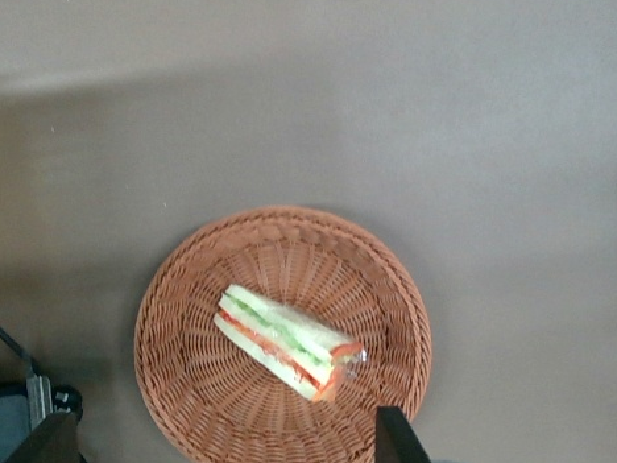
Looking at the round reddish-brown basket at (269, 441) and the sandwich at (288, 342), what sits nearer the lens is the sandwich.
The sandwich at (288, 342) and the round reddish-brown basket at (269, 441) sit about six inches from each other.
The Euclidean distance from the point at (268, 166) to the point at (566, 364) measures fifteen inches.
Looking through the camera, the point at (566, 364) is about twenty-two inches away.
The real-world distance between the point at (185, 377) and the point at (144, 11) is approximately fifteen inches.
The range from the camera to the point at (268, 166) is twenty-one inches.
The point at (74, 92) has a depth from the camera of twenty-one inches.
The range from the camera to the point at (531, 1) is twenty-one inches.
